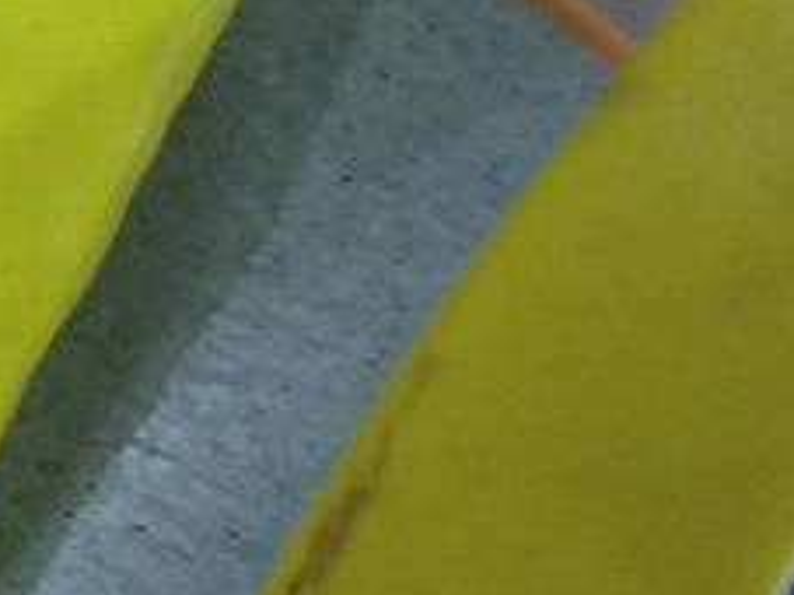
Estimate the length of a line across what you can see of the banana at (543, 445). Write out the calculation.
True span ~ 3.2 cm
Edges: (400, 368), (790, 580)
Apparent span = sqrt((790 - 400)**2 + (580 - 368)**2) = 444 px
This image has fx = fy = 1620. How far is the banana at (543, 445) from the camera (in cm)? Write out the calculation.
Depth = focal length * true span / apparent span = 1620 * 3.2 / 444 = 11.7 cm
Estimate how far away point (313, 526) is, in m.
0.123
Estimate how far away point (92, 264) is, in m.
0.180
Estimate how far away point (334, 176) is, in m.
0.195
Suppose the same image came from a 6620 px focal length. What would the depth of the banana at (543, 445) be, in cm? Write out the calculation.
Depth = focal length * true span / apparent span = 6620 * 3.2 / 444 = 47.7 cm
